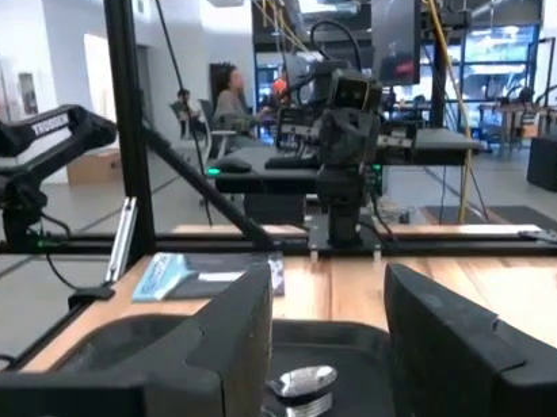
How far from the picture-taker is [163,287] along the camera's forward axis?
66.7 centimetres

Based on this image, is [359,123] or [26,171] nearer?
[359,123]

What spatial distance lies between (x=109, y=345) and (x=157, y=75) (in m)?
5.44

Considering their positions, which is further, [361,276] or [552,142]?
[552,142]

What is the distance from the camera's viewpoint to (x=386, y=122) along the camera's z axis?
0.60 meters

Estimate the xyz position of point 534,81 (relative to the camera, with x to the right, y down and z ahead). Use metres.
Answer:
(3.153, -1.559, 5.282)

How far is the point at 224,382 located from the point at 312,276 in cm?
64.7

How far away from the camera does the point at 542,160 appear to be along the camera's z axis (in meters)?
4.96

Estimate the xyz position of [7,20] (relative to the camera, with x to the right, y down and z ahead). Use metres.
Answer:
(-3.036, -2.106, 4.987)

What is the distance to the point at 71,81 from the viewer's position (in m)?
5.46

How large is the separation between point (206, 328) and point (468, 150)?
49.45 inches

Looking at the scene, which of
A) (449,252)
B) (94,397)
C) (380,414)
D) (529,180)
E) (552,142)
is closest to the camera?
(94,397)

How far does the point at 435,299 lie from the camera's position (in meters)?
0.08

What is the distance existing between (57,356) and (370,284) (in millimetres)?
423

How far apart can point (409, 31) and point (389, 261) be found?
671 millimetres

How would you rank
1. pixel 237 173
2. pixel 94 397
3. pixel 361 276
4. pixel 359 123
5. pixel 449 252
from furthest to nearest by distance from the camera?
1. pixel 237 173
2. pixel 449 252
3. pixel 361 276
4. pixel 359 123
5. pixel 94 397

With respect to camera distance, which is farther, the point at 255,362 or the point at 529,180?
the point at 529,180

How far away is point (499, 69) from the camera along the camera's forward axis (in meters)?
5.39

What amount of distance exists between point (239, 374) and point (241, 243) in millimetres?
775

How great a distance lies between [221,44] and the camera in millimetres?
5596

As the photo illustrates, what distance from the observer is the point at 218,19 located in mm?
5540

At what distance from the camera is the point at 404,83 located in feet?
3.88

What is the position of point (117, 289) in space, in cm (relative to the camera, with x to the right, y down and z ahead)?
(-24.5, 12.3, 67.9)
